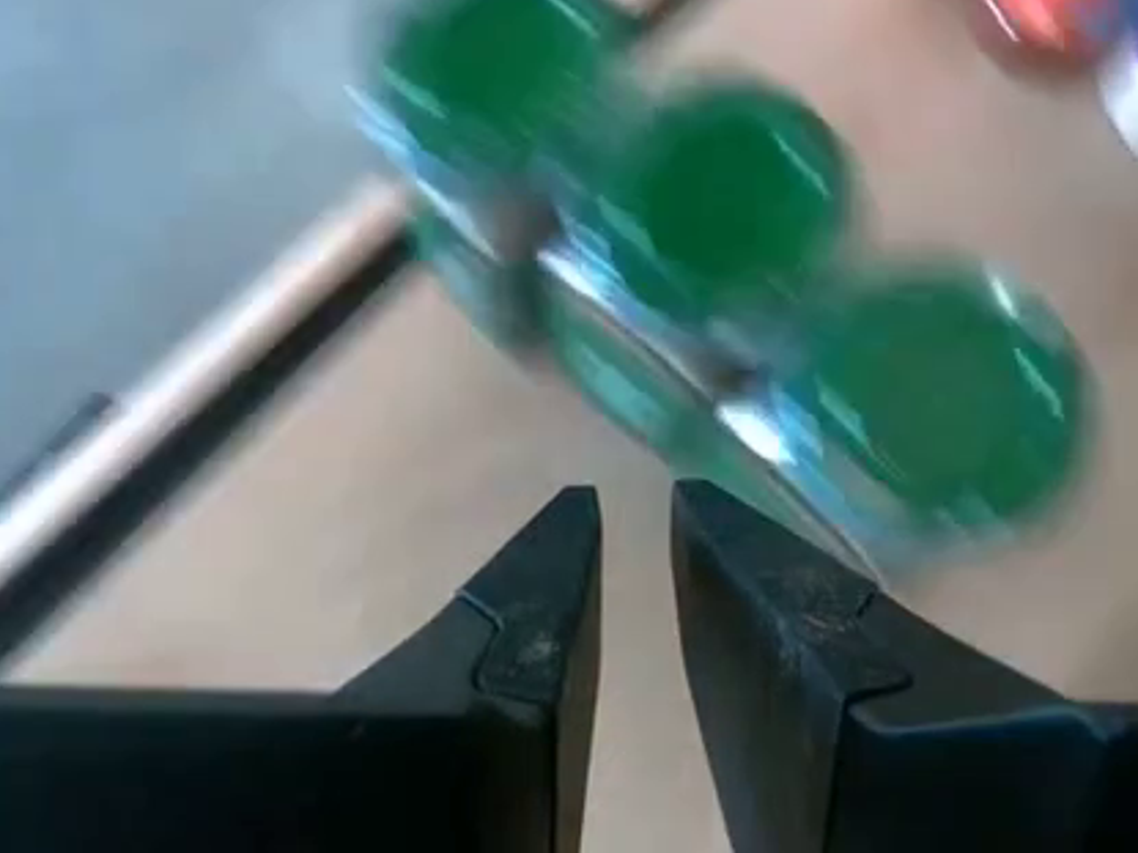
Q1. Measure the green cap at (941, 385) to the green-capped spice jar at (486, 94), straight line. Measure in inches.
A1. 3.3 in.

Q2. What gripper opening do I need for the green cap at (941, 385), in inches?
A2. 1.6 in.

